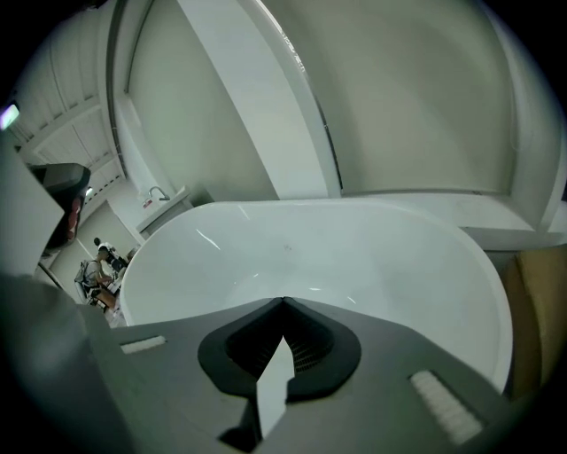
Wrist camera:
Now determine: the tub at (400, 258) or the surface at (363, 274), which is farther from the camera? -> The surface at (363, 274)
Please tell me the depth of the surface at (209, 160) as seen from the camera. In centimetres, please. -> 80.0 cm
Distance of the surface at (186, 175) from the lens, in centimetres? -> 105.7 cm
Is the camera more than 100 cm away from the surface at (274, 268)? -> No
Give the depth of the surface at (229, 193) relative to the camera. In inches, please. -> 37.1 in
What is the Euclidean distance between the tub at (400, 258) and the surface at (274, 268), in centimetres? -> 60.5 cm
